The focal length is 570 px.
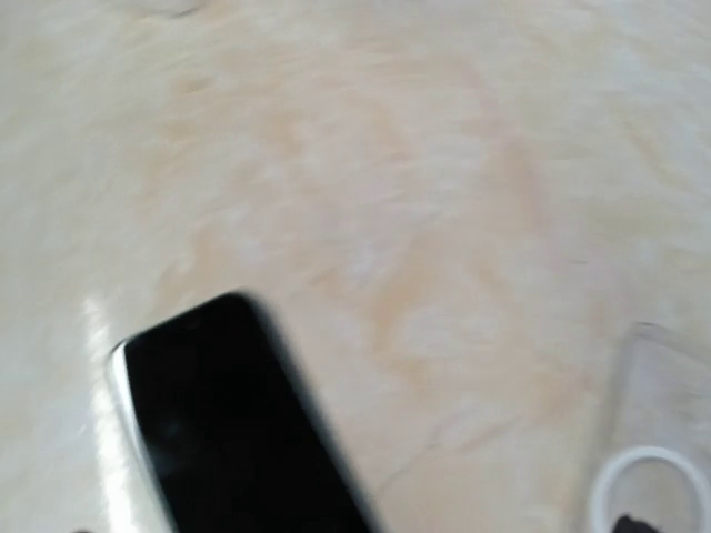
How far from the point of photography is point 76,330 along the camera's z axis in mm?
240

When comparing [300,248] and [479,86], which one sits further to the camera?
[479,86]

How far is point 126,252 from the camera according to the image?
259 mm

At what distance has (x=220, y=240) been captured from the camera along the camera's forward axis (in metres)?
0.263

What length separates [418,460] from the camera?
0.706ft

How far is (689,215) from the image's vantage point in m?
0.273

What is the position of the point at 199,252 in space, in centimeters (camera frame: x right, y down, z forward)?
(-7.0, -0.7, 26.0)

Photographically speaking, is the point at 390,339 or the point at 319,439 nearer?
the point at 319,439

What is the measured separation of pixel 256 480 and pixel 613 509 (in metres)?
0.142

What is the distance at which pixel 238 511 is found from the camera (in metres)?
0.200

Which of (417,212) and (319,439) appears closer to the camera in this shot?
(319,439)

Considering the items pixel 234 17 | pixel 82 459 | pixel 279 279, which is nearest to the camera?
pixel 82 459

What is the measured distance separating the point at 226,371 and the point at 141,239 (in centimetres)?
8.3

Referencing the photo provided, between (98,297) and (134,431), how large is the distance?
0.221 feet

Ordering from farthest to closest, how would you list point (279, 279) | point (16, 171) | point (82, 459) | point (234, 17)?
1. point (234, 17)
2. point (16, 171)
3. point (279, 279)
4. point (82, 459)

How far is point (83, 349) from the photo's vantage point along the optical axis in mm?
235

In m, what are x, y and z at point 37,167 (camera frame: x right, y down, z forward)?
(-0.172, -0.055, 0.285)

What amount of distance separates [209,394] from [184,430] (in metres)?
0.017

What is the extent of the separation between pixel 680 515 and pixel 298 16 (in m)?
0.342

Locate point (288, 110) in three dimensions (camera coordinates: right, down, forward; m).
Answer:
(-0.034, -0.085, 0.302)

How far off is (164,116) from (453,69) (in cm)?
16.8

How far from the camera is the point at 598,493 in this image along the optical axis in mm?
208

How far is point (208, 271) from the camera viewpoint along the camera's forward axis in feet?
0.835
